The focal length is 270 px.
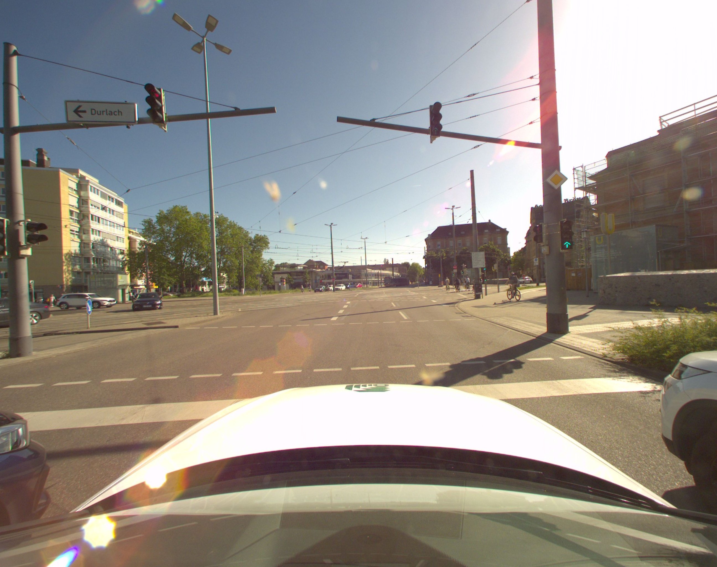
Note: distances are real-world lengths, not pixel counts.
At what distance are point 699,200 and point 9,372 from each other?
121ft

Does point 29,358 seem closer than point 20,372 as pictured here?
No

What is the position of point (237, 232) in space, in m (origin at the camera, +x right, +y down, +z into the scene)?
(-33.41, -12.93, 70.89)

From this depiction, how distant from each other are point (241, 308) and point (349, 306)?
26.9 ft

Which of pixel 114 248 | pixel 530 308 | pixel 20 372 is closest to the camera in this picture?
pixel 20 372

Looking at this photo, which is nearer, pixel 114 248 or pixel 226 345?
pixel 226 345

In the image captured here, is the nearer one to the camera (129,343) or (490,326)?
(129,343)

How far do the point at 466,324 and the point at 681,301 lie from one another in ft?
28.4

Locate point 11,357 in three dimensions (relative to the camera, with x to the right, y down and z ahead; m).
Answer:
(-8.22, 1.72, 6.26)

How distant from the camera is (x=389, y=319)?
38.2 feet

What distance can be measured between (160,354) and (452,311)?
41.4ft

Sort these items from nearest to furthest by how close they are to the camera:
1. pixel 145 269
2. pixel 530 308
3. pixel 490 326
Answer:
pixel 490 326, pixel 530 308, pixel 145 269

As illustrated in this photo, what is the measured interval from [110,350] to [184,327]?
368 centimetres

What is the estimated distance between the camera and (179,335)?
28.4 feet

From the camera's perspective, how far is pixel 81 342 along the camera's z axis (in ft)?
25.4

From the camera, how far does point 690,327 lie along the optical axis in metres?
4.57

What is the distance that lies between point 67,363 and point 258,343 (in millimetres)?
3723

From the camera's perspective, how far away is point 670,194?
22105mm

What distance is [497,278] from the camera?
79.8m

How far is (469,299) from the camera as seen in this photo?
2161cm

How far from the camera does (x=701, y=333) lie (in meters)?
4.57

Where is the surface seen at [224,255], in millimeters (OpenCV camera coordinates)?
(-32943, -6201, 63709)

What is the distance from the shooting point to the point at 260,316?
13.8 metres
